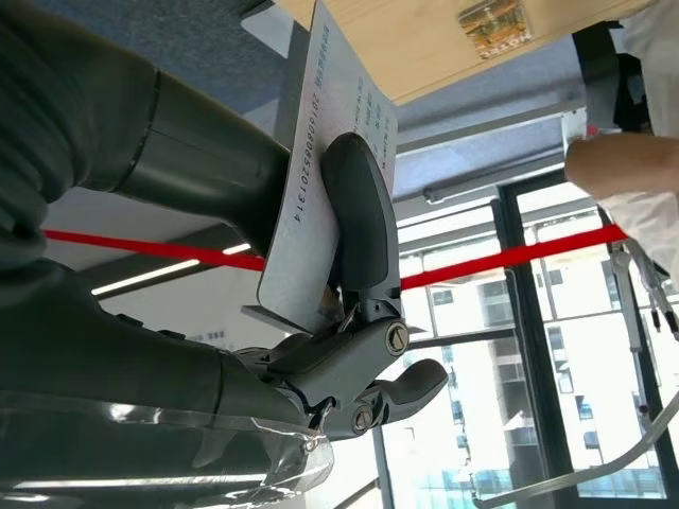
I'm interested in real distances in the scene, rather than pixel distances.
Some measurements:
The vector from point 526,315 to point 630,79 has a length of 8 feet.
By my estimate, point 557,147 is 9 feet from the camera.
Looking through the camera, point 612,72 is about 2 feet away.
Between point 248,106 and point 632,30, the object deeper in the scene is point 248,106.
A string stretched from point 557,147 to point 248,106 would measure 6 feet.
